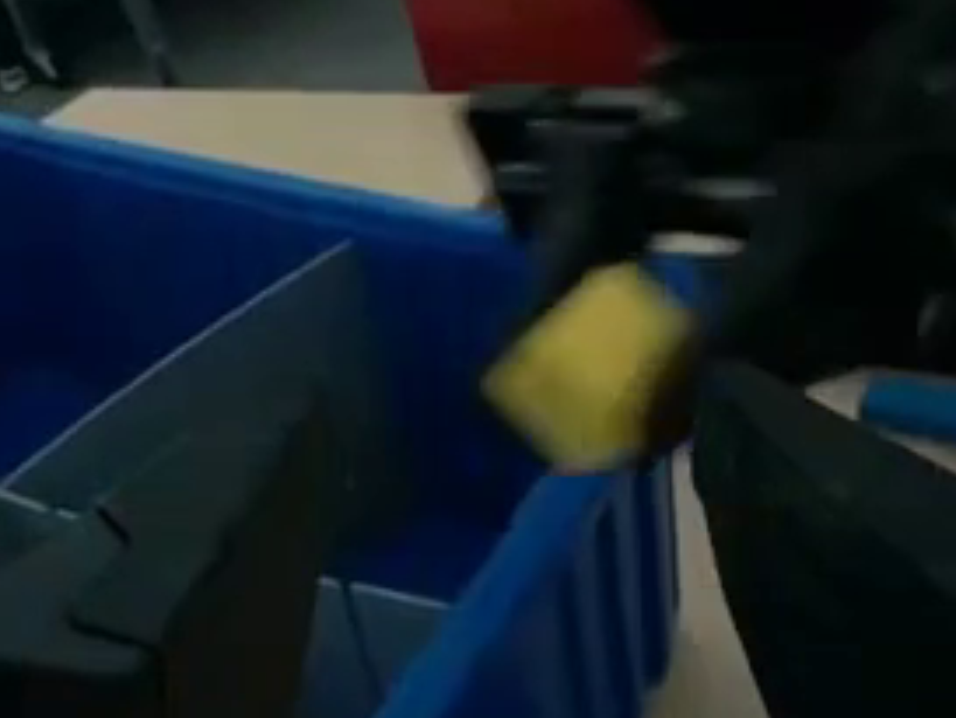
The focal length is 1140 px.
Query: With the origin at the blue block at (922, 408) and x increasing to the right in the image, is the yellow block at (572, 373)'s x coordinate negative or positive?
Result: negative
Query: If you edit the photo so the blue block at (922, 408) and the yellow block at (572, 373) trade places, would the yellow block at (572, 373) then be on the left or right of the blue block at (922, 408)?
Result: right
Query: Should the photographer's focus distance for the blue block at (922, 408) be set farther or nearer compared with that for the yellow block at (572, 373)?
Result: farther
